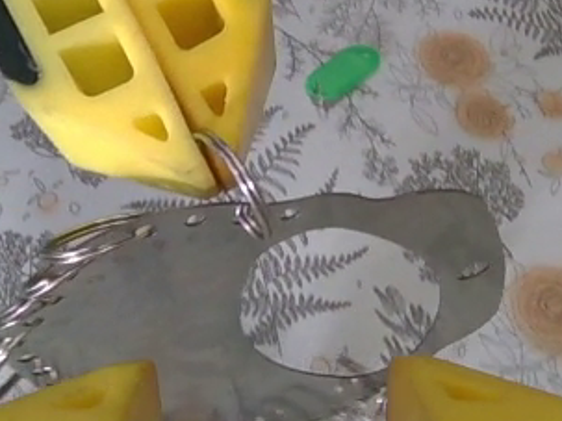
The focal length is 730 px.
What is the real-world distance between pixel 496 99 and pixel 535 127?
0.025m

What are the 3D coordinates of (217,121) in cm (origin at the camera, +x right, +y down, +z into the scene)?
(-1.1, -1.6, 12.9)

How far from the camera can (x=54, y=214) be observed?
0.329 metres

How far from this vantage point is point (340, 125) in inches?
14.28

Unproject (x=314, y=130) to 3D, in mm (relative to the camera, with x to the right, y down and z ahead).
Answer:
(17, -40, 361)

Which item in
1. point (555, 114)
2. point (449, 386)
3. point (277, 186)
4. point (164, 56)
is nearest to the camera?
point (449, 386)

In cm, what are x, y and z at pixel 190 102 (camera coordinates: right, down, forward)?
(-1.6, -1.9, 12.8)

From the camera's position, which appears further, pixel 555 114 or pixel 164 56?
pixel 555 114

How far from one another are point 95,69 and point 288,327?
0.641ft

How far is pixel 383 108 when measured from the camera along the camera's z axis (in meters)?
0.370

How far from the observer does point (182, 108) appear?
0.419 ft

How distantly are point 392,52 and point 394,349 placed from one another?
0.168m

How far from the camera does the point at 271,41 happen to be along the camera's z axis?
0.136 metres

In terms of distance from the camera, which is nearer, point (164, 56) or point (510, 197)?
point (164, 56)

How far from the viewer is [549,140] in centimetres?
36.3

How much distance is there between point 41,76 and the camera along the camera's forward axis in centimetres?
12.4

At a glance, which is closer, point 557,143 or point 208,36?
point 208,36

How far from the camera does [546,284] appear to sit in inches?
12.63

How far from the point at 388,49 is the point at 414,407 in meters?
0.331

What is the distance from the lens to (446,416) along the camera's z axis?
0.251ft

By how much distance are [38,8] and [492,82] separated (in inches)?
11.94

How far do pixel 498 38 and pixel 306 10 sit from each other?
10.9 centimetres

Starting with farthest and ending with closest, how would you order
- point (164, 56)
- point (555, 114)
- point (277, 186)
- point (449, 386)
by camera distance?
point (555, 114) > point (277, 186) > point (164, 56) > point (449, 386)
